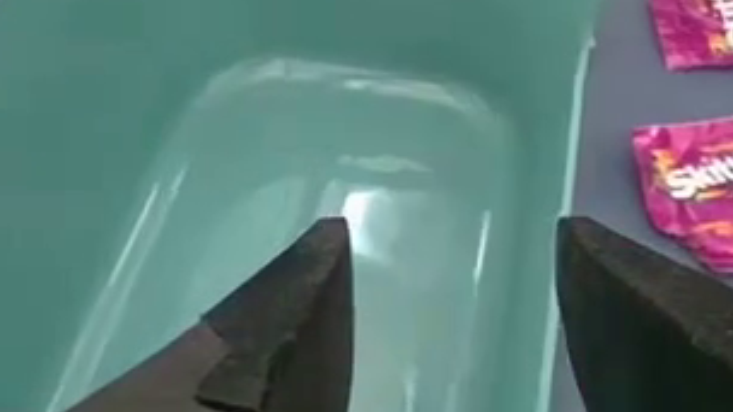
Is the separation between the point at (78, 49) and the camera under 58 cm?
Yep
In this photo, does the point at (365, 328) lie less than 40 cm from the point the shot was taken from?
Yep
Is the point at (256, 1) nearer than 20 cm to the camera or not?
Nope
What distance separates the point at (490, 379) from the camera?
28.1 cm
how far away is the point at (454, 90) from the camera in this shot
35.0 cm
